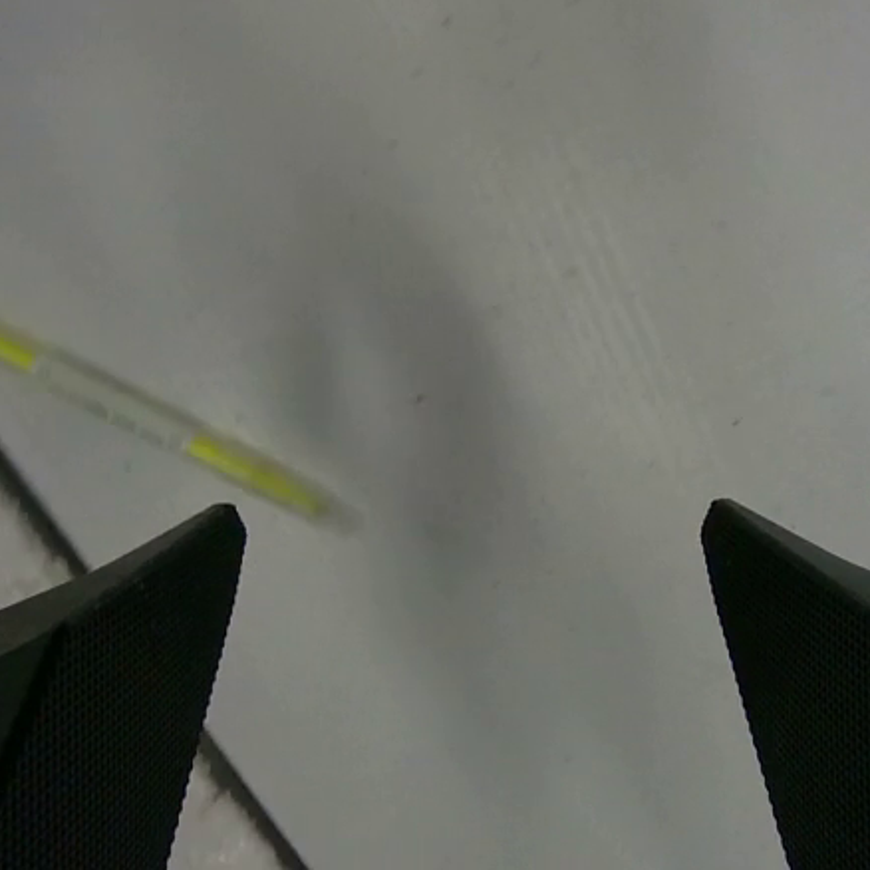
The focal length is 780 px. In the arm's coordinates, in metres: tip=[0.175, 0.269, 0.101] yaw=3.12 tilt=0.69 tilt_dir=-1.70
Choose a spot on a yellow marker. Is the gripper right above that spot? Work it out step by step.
Yellow marker: pixel (78, 382)
Going straight down, the gripper lands at: (450, 408)
Error right in the picture ≈ -0.107 m
Error up in the picture ≈ 0.010 m
Picture right, in the arm's axes = (cos(yaw), sin(yaw)) = (cos(3.12), sin(3.12)) = (-1.000, 0.022)
Picture up, in the arm's axes = (-sin(yaw), cos(yaw)) = (-0.022, -1.000)
Move = error right · picture right + error up · picture up = -0.107 · (-1.000, 0.022) + 0.010 · (-0.022, -1.000) = (0.107, -0.012) m
Target = tip + move = (0.175, 0.269) + (0.107, -0.012) = (0.282, 0.257) m
Length of the move = √(0.107² + (-0.012)²) = 0.108 m
Lined up (within 0.02 m)? 0.108 ≥ 0.02, so no
